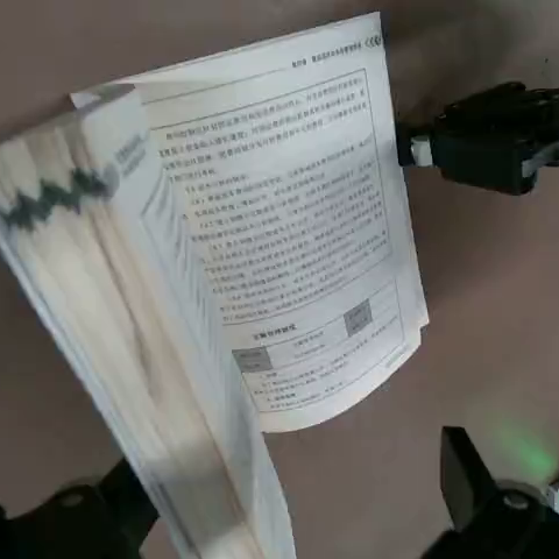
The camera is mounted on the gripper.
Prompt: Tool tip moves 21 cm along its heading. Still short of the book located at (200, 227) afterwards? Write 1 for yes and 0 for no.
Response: 0

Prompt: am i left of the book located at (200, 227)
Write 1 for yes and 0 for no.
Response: 0

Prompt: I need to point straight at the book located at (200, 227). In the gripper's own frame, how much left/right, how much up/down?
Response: 6.4 cm to the left, 7.0 cm up

